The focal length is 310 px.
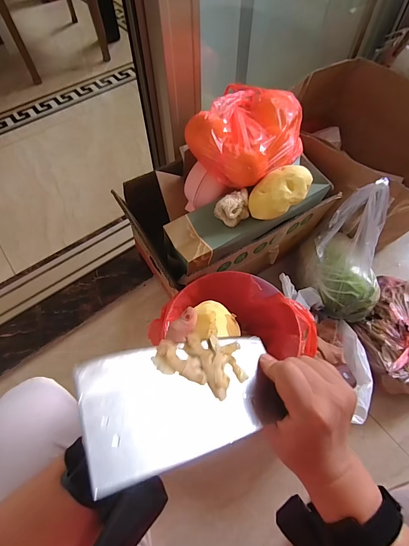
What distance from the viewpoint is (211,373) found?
26.9 centimetres

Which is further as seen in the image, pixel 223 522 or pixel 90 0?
pixel 90 0

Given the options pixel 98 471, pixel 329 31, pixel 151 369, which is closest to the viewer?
pixel 98 471

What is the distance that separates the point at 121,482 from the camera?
19.0cm

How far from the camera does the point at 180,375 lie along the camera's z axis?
253mm

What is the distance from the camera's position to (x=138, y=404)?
0.731 ft

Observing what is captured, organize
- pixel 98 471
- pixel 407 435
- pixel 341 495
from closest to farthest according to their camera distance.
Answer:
pixel 98 471 < pixel 341 495 < pixel 407 435

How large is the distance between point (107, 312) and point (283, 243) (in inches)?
20.01

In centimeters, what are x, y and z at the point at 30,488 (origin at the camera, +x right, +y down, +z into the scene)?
(-15.8, 19.6, 28.1)

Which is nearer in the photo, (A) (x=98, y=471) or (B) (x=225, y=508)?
(A) (x=98, y=471)

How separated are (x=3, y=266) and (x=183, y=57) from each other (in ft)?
2.498

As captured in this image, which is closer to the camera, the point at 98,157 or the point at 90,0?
the point at 98,157

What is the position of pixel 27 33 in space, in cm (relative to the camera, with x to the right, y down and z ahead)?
(-107.7, -145.6, 187.9)

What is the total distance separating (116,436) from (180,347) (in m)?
0.090

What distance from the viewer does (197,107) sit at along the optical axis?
743mm

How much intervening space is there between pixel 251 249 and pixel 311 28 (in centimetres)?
96.5

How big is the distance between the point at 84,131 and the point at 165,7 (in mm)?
810

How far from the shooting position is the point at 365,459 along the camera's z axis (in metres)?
0.694

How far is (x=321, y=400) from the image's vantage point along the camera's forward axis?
0.266m

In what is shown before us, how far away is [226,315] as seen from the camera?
337 millimetres

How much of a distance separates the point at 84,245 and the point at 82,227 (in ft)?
0.311

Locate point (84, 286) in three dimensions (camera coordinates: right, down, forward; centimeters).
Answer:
(-34.8, 3.9, 89.2)

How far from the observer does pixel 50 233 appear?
98.5 centimetres
